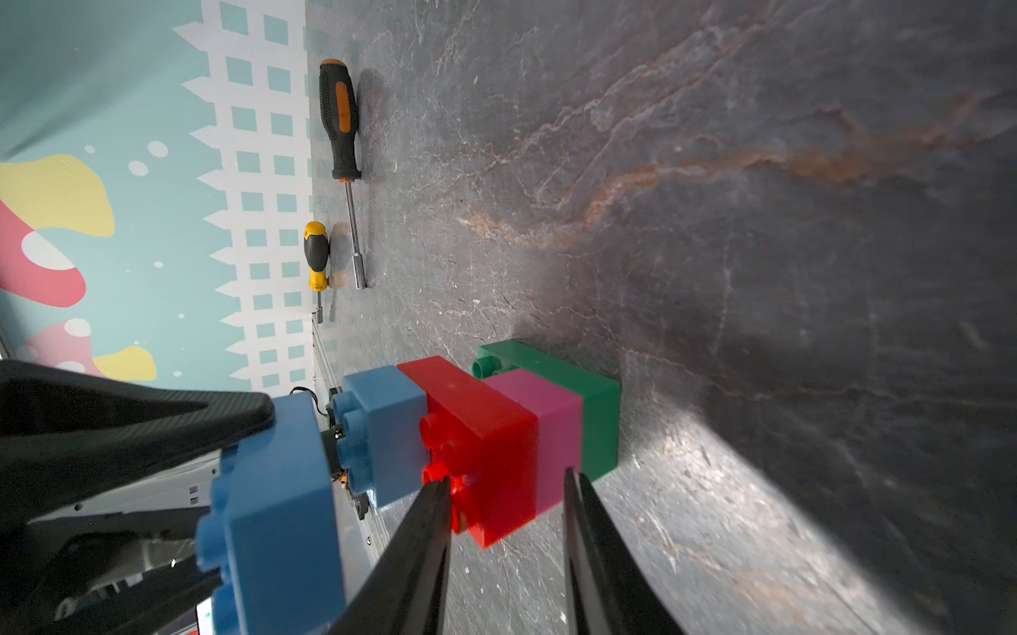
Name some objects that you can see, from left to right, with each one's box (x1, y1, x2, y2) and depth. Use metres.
- yellow black screwdriver: [304, 221, 329, 324], 0.496 m
- yellow black screwdriver: [319, 59, 365, 289], 0.320 m
- red toy block: [397, 357, 538, 548], 0.095 m
- green toy block: [472, 340, 620, 479], 0.118 m
- pink toy block: [483, 369, 583, 515], 0.108 m

